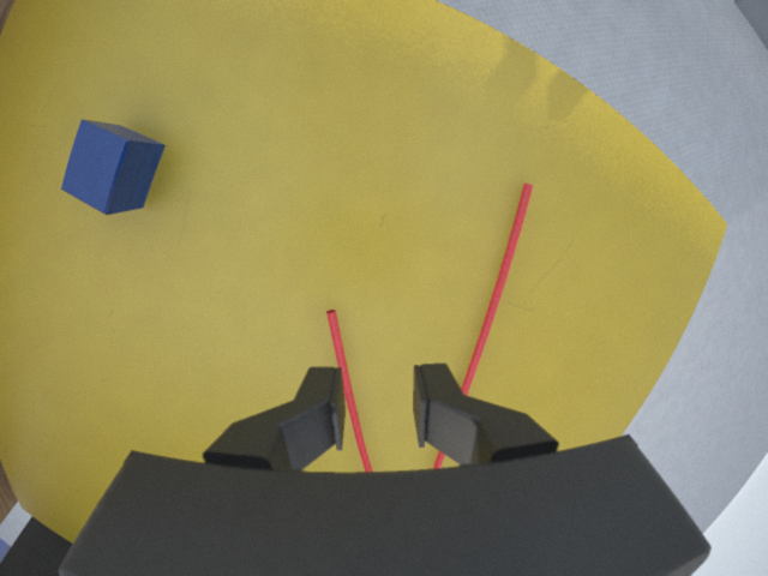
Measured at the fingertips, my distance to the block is 6.4 in.
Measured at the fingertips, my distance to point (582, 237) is 6.6 in.
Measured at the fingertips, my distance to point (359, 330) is 3.7 in.
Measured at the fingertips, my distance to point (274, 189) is 4.8 in.
